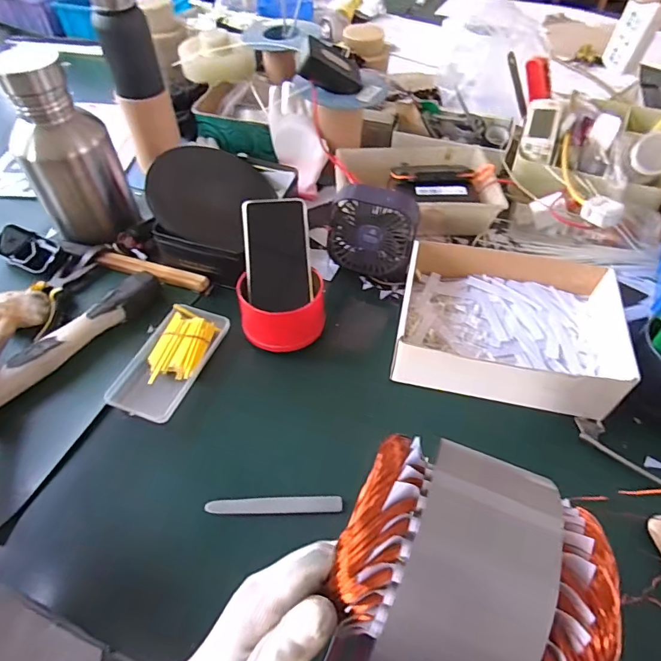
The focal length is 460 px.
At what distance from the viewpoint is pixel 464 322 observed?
54.4cm

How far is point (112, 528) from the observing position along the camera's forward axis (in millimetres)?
438

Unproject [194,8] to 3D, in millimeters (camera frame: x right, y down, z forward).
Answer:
(-348, -828, 1170)

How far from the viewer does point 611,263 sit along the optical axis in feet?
2.170

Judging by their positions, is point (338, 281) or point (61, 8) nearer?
point (338, 281)

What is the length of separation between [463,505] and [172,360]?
0.389m

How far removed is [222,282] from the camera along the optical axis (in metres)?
0.624

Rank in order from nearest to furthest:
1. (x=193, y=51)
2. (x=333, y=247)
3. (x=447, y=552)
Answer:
(x=447, y=552)
(x=333, y=247)
(x=193, y=51)

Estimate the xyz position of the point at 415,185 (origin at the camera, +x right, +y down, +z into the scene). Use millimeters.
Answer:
(134, -227, 714)

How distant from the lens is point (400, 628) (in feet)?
0.764

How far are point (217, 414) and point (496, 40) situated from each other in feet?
2.816

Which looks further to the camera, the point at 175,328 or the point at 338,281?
the point at 338,281

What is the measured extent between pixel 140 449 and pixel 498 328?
1.387 ft

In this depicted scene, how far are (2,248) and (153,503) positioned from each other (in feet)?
1.476

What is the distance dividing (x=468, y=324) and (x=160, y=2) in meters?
0.917

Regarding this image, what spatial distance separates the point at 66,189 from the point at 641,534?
2.575 ft

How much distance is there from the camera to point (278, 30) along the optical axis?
89.4cm

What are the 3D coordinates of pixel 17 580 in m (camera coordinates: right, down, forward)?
(-0.273, 0.218, 0.397)

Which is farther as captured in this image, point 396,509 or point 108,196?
point 108,196

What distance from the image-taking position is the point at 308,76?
707 millimetres

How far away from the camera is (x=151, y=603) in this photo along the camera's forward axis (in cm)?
40.1

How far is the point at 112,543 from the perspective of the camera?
431 millimetres

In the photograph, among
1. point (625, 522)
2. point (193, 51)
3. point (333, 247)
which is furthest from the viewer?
point (193, 51)
